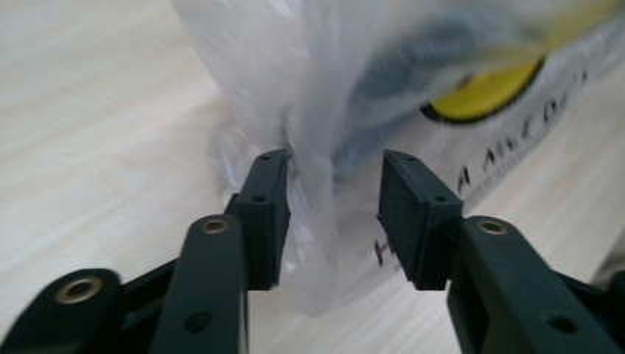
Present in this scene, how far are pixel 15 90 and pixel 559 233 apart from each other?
38.1 cm

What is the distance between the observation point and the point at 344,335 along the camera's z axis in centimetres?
17.7

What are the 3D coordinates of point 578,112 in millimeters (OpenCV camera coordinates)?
(237, -57, 282)

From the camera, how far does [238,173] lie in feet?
0.677

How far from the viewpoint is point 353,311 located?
18.2 cm

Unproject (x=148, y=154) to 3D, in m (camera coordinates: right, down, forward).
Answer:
(-0.104, -0.015, 0.202)

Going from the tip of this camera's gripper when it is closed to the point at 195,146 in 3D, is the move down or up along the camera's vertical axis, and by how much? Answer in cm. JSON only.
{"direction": "up", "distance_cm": 2.2}

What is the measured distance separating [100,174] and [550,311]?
21.9 centimetres

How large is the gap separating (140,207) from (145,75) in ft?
0.321

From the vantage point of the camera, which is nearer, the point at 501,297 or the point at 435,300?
the point at 501,297

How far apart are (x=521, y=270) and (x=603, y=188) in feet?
0.880

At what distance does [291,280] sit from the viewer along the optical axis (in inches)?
7.14

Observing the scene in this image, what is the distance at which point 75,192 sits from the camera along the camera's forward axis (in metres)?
0.186

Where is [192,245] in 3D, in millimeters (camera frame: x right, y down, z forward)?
(-26, 15, 68)

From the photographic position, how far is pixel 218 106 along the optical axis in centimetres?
22.4

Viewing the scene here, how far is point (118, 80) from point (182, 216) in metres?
0.111

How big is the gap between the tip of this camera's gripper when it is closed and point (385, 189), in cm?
1.6

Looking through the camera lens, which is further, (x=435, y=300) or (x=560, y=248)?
(x=560, y=248)

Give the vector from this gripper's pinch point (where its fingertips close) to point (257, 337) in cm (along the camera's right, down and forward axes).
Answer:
(-3.9, 8.3, 5.8)

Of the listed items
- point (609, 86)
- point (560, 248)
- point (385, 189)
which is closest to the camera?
point (385, 189)

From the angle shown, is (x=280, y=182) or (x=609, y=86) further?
(x=609, y=86)

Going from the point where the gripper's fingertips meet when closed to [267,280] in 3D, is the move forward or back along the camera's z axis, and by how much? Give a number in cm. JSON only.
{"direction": "back", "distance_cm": 2.8}

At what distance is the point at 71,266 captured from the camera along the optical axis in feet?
0.558

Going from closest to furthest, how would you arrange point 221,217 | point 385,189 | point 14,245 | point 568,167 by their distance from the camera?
point 221,217
point 385,189
point 14,245
point 568,167

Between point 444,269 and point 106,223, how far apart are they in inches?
7.11

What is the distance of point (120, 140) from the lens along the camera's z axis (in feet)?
0.665

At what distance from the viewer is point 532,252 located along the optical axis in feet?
0.219
